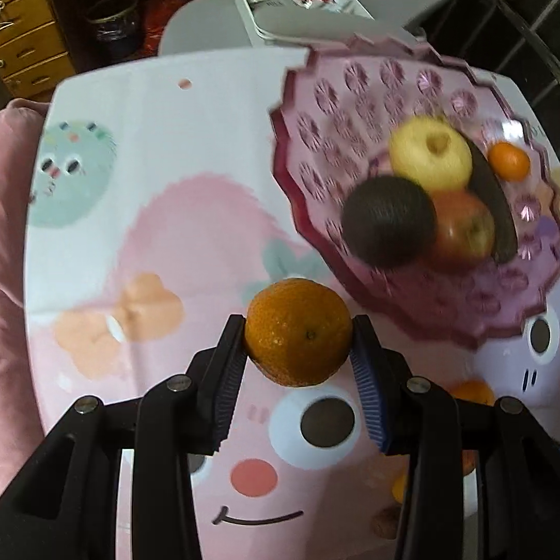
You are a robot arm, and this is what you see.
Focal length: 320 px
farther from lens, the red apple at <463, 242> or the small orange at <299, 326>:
red apple
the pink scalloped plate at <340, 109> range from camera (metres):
0.25
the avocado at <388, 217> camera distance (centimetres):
15
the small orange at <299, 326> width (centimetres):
4
